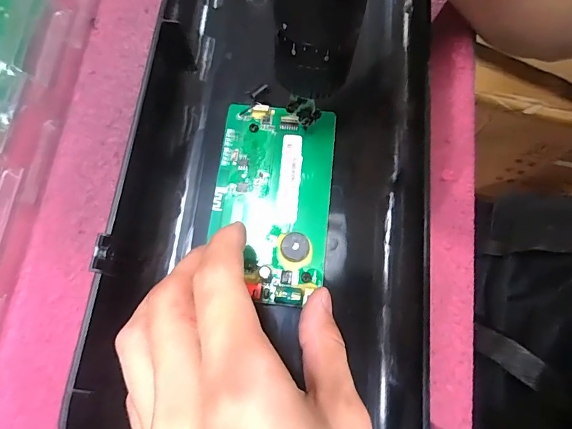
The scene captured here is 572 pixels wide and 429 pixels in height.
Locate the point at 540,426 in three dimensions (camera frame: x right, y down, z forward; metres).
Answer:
(0.189, 0.158, 0.299)

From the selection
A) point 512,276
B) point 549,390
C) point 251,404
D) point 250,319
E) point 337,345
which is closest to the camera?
point 251,404

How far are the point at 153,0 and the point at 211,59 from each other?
64 mm

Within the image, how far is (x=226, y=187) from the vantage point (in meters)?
0.21

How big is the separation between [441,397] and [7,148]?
25.7cm

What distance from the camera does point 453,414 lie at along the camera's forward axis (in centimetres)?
18.6

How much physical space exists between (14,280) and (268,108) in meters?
0.16

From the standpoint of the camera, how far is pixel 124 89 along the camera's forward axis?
0.24 m

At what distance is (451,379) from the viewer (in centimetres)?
19.0

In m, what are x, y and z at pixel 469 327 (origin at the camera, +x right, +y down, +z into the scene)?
(0.090, 0.056, 0.198)

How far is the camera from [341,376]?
15.1 centimetres

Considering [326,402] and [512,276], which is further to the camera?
[512,276]

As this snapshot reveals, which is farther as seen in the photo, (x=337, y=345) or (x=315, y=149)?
(x=315, y=149)

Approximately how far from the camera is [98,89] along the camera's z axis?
0.791 ft

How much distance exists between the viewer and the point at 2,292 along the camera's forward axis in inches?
7.94

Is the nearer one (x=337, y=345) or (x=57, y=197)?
(x=337, y=345)

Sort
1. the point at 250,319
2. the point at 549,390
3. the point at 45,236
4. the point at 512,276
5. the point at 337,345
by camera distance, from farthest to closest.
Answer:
the point at 512,276
the point at 549,390
the point at 45,236
the point at 337,345
the point at 250,319

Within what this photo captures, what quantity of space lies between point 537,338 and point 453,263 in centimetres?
19.6

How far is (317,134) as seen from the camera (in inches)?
8.65

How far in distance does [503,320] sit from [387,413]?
0.24 m

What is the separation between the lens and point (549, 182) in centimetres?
65.9

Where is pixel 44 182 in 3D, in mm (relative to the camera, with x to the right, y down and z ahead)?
(-134, -18, 223)

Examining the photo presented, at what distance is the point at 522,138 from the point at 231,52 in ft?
1.61
